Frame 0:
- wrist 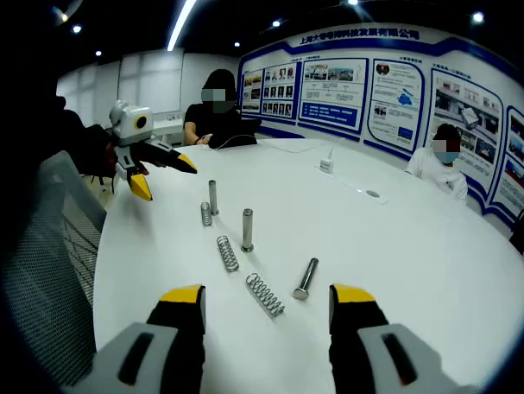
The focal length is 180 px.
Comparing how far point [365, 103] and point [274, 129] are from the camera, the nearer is point [365, 103].
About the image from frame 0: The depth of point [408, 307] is 0.135 m.
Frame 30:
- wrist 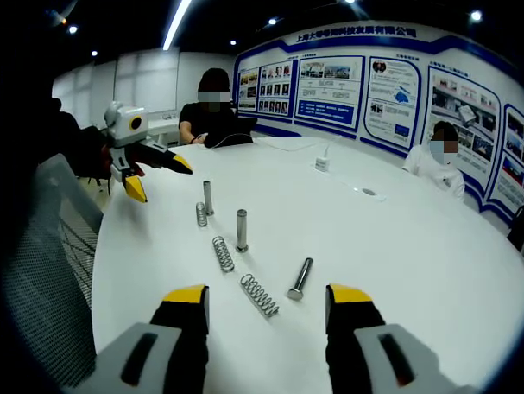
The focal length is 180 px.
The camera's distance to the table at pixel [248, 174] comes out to 0.471 m.
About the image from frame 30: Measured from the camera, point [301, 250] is 0.235 m away.
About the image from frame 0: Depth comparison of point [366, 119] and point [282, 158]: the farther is point [366, 119].
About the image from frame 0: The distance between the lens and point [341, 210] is 0.337 m.
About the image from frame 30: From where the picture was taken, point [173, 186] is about 0.385 m away.
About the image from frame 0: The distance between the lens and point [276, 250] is 0.232 m.
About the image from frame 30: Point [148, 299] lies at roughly 0.146 m from the camera.
